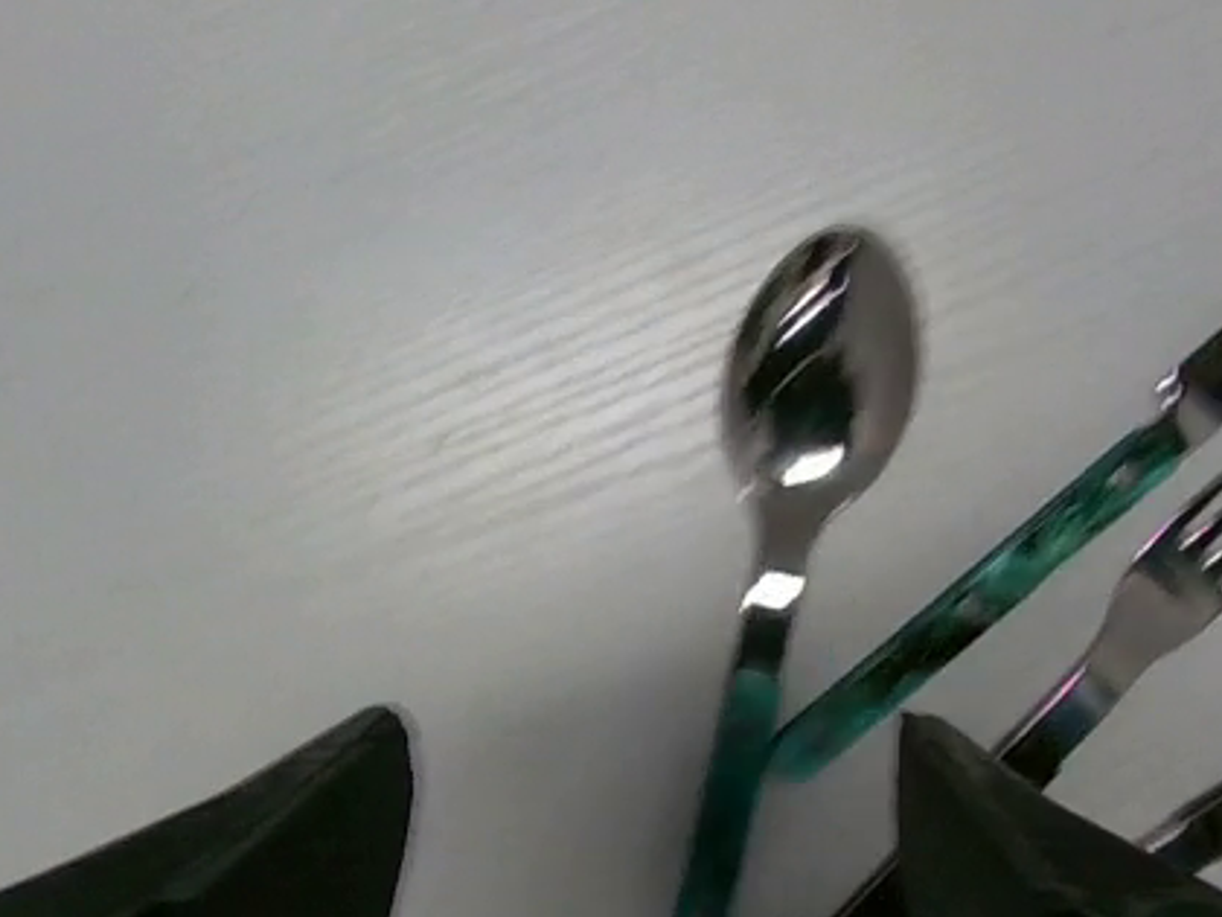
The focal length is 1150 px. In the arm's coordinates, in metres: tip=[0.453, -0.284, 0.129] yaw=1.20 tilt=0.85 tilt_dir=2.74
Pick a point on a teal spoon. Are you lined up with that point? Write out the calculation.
Teal spoon: pixel (766, 598)
Spot straight below the gripper: (658, 660)
Error right in the picture ≈ 0.025 m
Error up in the picture ≈ 0.014 m
Picture right, in the arm's axes = (cos(yaw), sin(yaw)) = (cos(1.20), sin(1.20)) = (0.362, 0.932)
Picture up, in the arm's axes = (-sin(yaw), cos(yaw)) = (-0.932, 0.362)
Move = error right × picture right + error up × picture up = 0.025 × (0.362, 0.932) + 0.014 × (-0.932, 0.362) = (-0.004, 0.028) m
New position = tip + move = (0.453, -0.284) + (-0.004, 0.028) = (0.449, -0.256) m
Length of the move = √((-0.004)² + 0.028²) = 0.028 m
Lined up (within 0.02 m)? 0.028 ≥ 0.02, so no
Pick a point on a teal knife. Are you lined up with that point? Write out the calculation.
Teal knife: pixel (1182, 403)
Spot straight below the gripper: (658, 660)
Error right in the picture ≈ 0.120 m
Error up in the picture ≈ 0.058 m
Picture right, in the arm's axes = (cos(yaw), sin(yaw)) = (cos(1.20), sin(1.20)) = (0.362, 0.932)
Picture up, in the arm's axes = (-sin(yaw), cos(yaw)) = (-0.932, 0.362)
Move = error right × picture right + error up × picture up = 0.120 × (0.362, 0.932) + 0.058 × (-0.932, 0.362) = (-0.011, 0.133) m
New position = tip + move = (0.453, -0.284) + (-0.011, 0.133) = (0.442, -0.151) m
Length of the move = √((-0.011)² + 0.133²) = 0.133 m
Lined up (within 0.02 m)? 0.133 ≥ 0.02, so no
